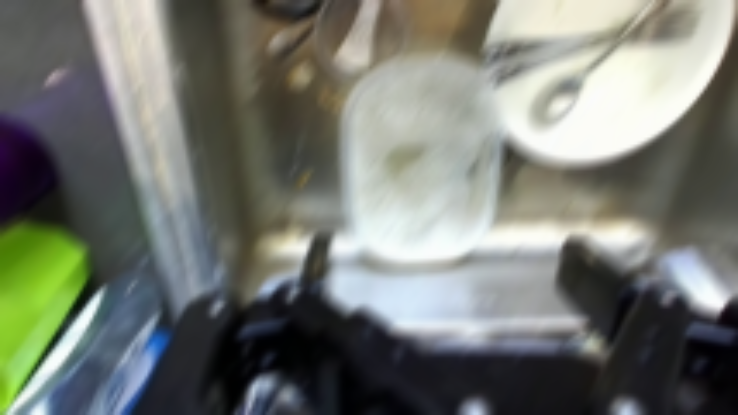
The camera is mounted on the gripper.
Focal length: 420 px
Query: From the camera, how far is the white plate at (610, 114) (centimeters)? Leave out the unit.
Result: 42.7
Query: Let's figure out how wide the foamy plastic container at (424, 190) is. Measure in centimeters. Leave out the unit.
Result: 15.6
